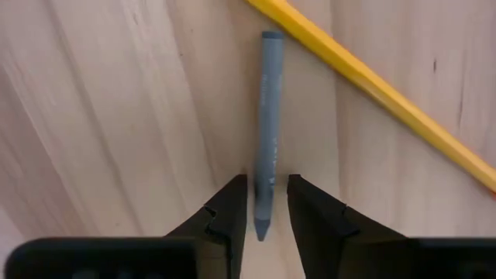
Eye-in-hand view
<question>Measure the sideways offset of the yellow pencil at (380,86) from the jaws. [centimeters] No need to be exact.</question>
<answer>right by 4</answer>
<question>how much do we translate the arm in the plane at right angles to the fingers to target the grey-blue crayon at (265,116)
[centimeters] No need to be exact.</question>
<answer>left by 0, up by 3</answer>
<question>vertical gripper-frame offset to the yellow pencil at (380,86), in centimeters? No need to be exact.</question>
<answer>up by 4</answer>
